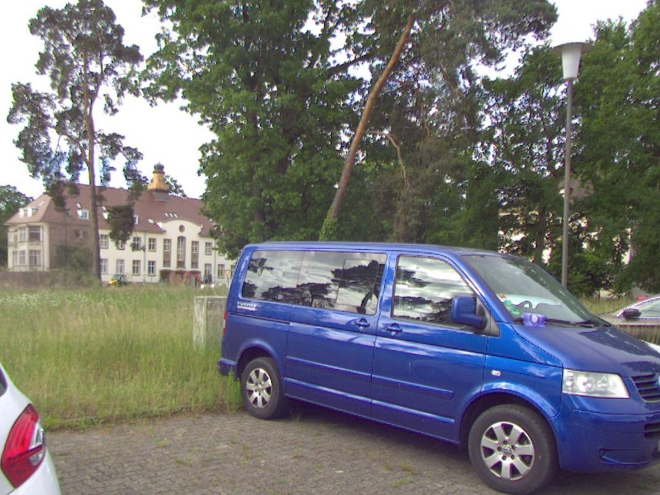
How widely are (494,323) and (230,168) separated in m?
33.2

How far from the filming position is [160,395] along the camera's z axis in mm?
7188

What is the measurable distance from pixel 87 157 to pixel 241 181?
15.0 metres

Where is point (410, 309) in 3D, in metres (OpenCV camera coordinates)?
(0.73, 0.56, 6.07)

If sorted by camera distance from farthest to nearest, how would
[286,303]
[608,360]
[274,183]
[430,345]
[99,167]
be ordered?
[99,167]
[274,183]
[286,303]
[430,345]
[608,360]

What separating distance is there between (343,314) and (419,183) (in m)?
29.2

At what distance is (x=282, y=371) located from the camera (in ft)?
22.6

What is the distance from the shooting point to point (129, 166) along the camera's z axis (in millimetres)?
48425

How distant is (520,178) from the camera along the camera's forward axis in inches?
1565

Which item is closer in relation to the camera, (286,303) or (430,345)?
(430,345)

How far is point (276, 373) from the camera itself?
7.06 m

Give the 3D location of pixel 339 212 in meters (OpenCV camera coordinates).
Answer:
(0.53, -1.95, 39.11)

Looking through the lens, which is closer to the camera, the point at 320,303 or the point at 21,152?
the point at 320,303

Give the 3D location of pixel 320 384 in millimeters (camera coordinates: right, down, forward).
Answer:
(-96, 1336, 6532)

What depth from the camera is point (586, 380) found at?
4.95 m

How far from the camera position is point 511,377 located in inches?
203

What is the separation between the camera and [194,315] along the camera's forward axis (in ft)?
27.7

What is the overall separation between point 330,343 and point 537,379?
209cm

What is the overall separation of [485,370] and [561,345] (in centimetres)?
60

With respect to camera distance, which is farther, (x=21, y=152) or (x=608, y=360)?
(x=21, y=152)

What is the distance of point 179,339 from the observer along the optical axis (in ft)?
29.0

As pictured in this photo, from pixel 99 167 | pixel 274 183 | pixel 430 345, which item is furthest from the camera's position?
pixel 99 167

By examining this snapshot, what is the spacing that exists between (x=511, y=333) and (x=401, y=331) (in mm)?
1036
